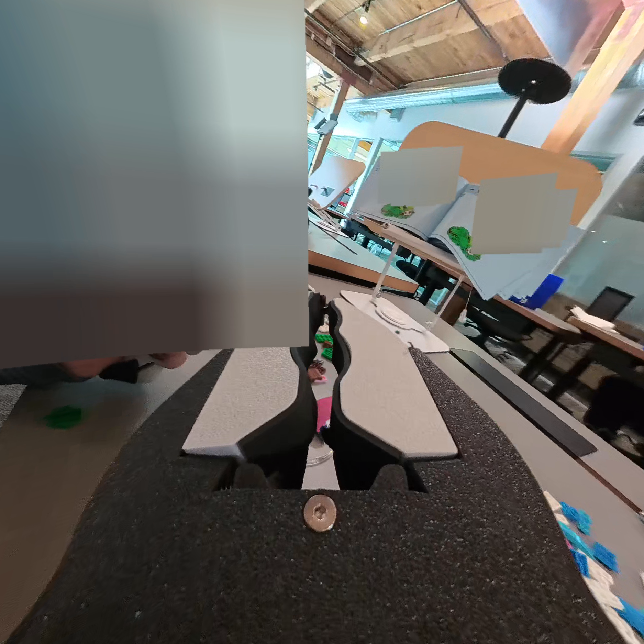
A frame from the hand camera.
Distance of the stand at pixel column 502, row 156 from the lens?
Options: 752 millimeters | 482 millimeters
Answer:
482 millimeters
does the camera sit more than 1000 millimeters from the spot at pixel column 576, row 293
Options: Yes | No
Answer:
Yes
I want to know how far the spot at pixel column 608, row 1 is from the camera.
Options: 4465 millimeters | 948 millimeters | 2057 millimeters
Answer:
2057 millimeters
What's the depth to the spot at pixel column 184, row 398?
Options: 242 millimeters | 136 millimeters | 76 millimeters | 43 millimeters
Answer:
76 millimeters
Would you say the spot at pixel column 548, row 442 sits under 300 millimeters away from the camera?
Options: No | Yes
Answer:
No
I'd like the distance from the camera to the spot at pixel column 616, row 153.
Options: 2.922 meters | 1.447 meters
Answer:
2.922 meters
